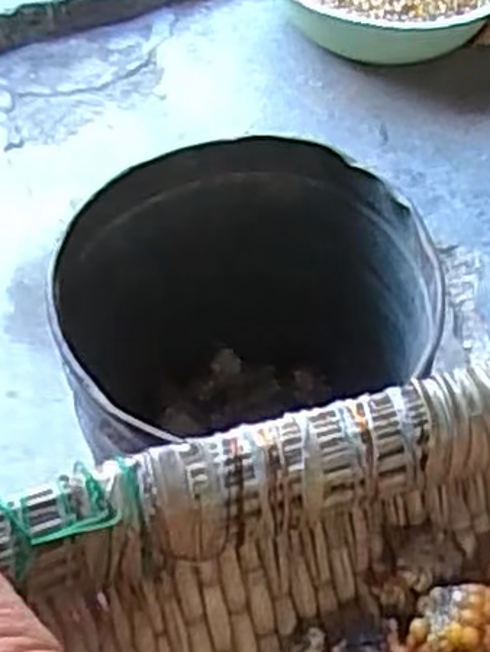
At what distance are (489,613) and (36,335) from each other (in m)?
0.594

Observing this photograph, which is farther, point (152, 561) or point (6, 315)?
point (6, 315)

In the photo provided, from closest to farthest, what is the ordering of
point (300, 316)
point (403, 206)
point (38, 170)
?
point (403, 206)
point (300, 316)
point (38, 170)

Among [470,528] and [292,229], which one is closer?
[470,528]

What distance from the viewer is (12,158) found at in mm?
1019

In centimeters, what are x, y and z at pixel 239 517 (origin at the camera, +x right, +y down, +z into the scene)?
(-0.1, 6.8, 34.7)

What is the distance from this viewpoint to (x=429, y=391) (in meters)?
0.369

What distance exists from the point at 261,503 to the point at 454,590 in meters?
0.084

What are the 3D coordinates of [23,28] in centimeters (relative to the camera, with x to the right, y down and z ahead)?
(-25.6, -34.9, 108.2)

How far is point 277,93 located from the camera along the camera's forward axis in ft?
3.562

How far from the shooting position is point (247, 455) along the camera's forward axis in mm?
348

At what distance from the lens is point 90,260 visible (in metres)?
0.606

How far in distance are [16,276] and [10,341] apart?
3.05 inches

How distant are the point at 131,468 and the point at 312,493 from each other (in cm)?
6.8

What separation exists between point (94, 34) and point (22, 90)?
0.120 metres

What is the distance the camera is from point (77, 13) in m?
1.115

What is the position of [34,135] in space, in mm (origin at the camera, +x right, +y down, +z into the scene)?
(-231, -213, 1042)

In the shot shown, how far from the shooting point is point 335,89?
108.7 cm

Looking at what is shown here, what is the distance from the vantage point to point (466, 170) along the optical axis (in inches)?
39.91

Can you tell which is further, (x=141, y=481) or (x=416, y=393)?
(x=416, y=393)

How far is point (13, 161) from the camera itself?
40.05 inches

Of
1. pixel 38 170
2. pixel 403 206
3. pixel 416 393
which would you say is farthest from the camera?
pixel 38 170

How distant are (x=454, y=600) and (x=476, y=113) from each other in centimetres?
81.6
